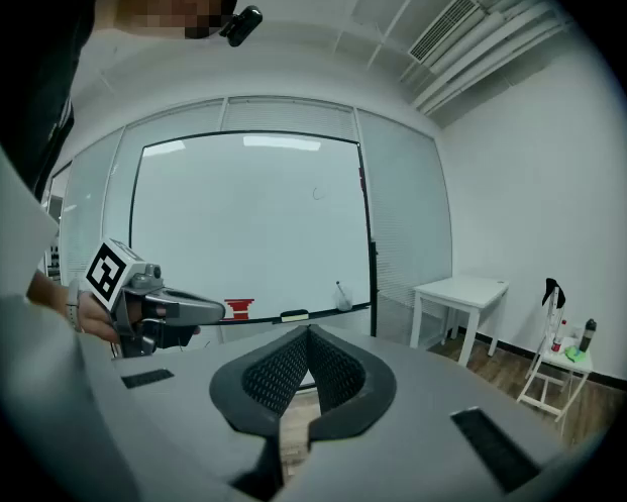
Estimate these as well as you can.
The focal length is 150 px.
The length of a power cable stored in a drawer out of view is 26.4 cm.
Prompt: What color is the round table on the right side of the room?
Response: It's white, and rectangular, not round.

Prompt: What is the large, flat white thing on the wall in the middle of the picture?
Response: A whiteboard

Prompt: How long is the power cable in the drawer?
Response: The power cable in the drawer is 26.4 cm long.

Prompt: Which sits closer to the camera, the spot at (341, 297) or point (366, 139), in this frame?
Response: The spot at (341, 297)

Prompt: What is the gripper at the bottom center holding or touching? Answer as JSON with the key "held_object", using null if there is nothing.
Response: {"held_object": null}

